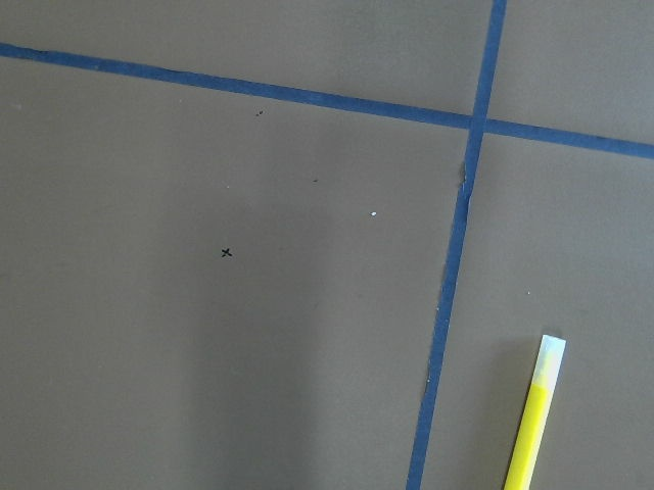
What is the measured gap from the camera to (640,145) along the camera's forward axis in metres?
0.339

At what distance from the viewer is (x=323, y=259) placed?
0.350 meters

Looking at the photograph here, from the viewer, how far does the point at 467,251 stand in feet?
1.133

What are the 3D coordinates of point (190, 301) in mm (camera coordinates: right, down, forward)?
(-103, 44, 355)

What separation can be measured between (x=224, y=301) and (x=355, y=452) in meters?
0.148

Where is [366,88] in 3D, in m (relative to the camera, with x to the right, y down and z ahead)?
(0.028, -0.114, 0.348)

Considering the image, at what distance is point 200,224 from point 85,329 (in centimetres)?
11.9

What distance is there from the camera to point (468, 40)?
34.4cm

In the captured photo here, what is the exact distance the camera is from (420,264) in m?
0.347

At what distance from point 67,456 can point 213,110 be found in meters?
0.285

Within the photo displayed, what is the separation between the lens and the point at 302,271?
1.151ft

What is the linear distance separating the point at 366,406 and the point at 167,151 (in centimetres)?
24.2

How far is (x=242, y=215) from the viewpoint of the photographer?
1.156 feet

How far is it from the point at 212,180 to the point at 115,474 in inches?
9.25

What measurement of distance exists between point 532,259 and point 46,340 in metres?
0.369

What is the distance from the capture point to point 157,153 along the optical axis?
0.355 meters

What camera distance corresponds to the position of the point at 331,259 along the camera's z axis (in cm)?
35.0

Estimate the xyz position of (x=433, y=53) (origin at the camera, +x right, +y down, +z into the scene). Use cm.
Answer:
(7.7, -13.9, 34.5)
